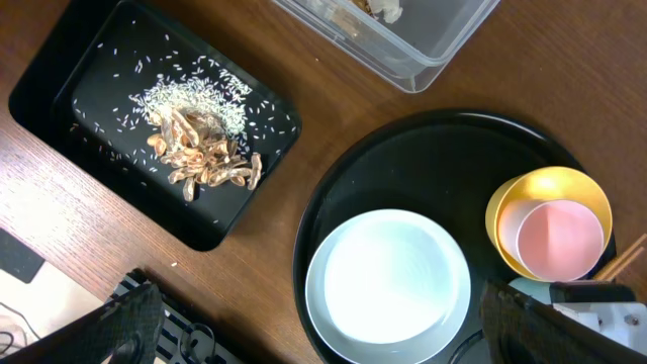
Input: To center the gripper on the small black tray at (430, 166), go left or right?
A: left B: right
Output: B
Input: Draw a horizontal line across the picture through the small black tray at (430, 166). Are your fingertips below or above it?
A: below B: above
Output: A
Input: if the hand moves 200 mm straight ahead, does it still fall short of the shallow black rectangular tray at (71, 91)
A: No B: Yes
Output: B
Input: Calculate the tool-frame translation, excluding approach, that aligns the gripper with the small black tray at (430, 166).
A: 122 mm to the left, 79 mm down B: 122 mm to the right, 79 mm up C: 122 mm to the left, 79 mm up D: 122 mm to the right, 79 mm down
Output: D
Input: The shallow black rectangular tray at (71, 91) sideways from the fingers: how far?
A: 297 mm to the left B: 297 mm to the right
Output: A
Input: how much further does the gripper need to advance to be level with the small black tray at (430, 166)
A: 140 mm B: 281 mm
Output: B
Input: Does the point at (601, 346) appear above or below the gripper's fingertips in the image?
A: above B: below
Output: B
